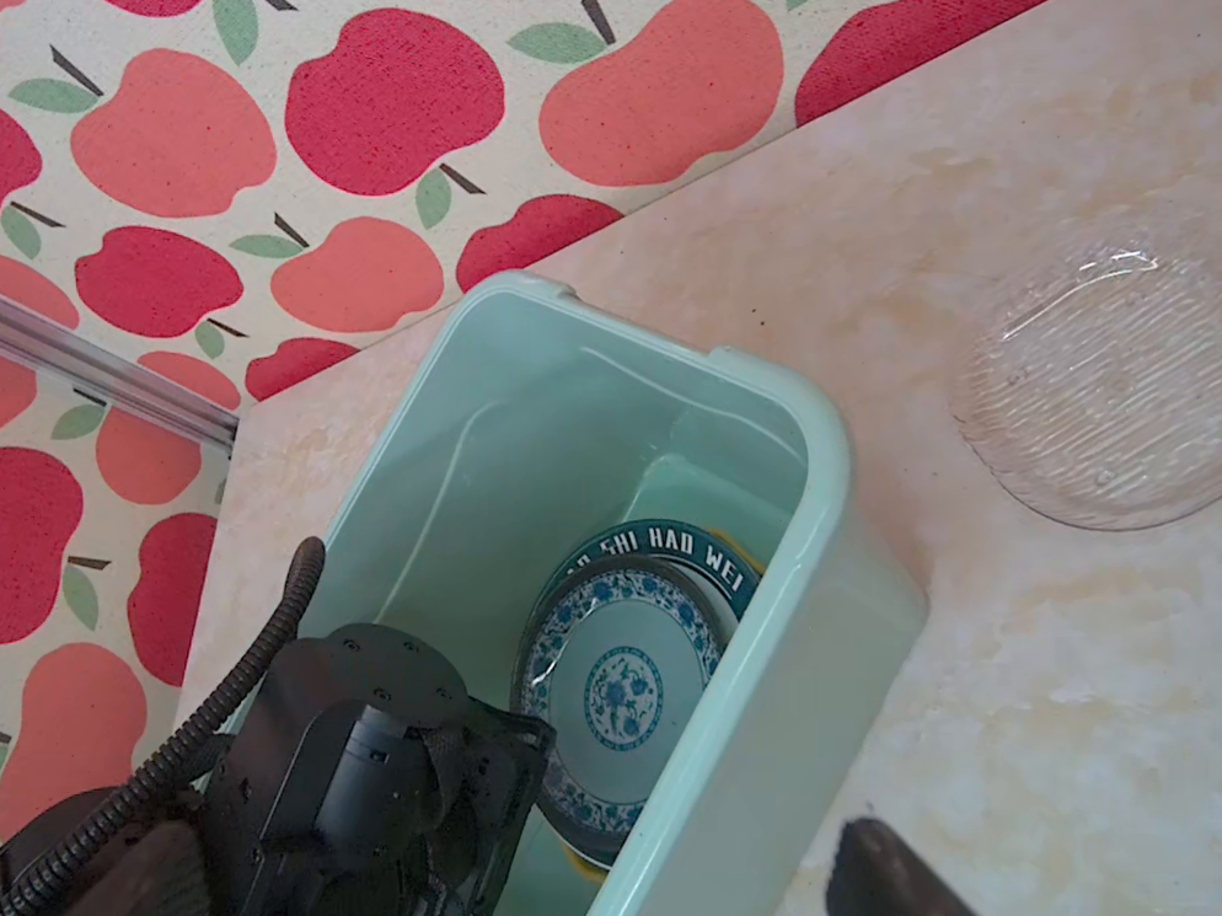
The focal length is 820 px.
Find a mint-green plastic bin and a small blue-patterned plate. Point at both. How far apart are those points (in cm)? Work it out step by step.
Mint-green plastic bin: at (561, 427), depth ≈ 52.0 cm
Small blue-patterned plate: at (627, 632), depth ≈ 49.4 cm
Offset across the image ≈ 12.1 cm
Depth offset = 52.0 - 49.4 = 2.6 cm
Straight-line distance = sqrt(offset across the image^2 + depth offset^2) = sqrt(12.1^2 + 2.6^2) = 12.4 cm
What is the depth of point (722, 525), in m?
0.52
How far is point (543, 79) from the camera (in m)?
0.61
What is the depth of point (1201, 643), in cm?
35.2
